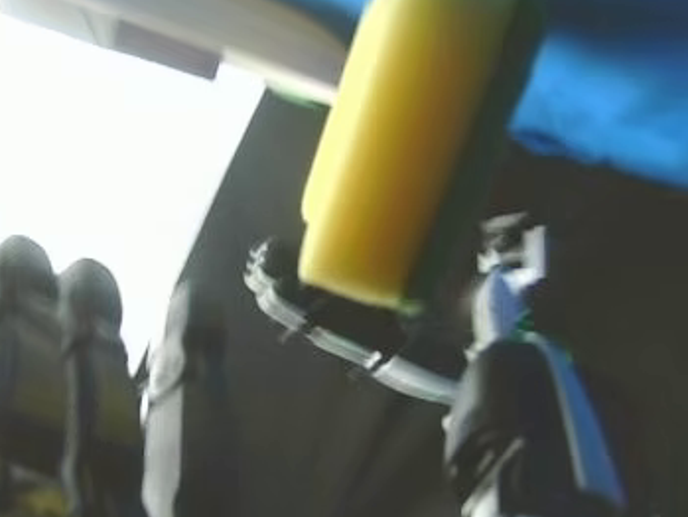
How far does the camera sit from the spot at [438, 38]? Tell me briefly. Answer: Looking through the camera, the spot at [438, 38] is about 0.128 metres away.
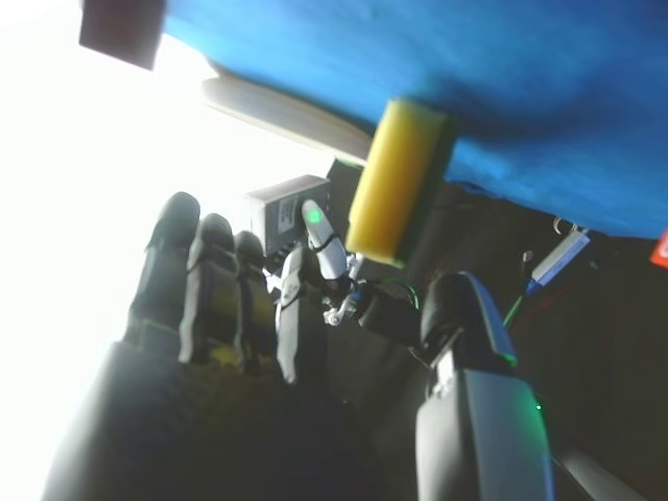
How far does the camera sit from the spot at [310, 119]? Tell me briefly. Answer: Looking through the camera, the spot at [310, 119] is about 0.251 metres away.
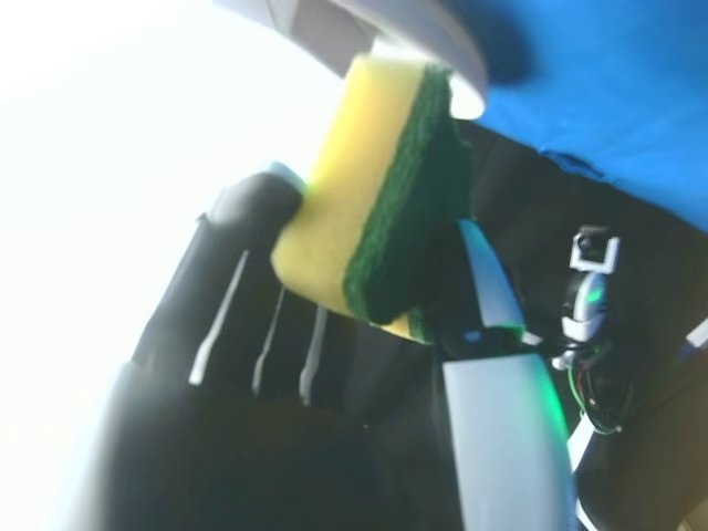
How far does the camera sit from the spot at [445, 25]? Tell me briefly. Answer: Looking through the camera, the spot at [445, 25] is about 0.142 metres away.
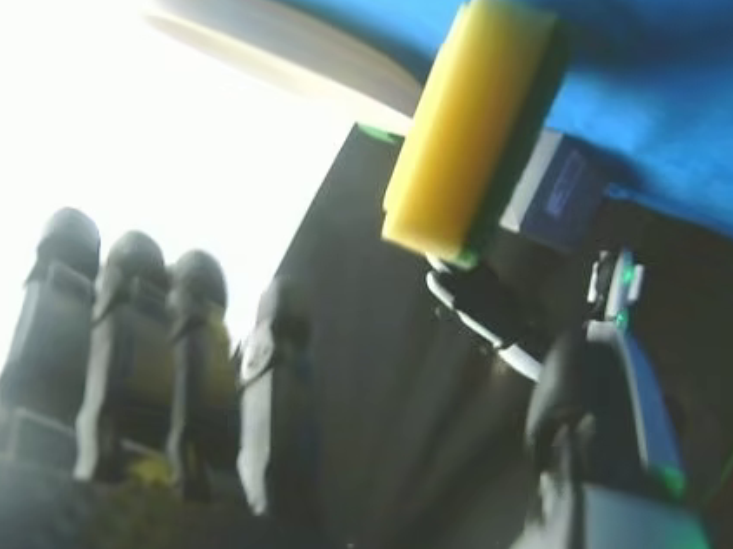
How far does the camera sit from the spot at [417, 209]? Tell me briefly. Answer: Looking through the camera, the spot at [417, 209] is about 0.160 metres away.
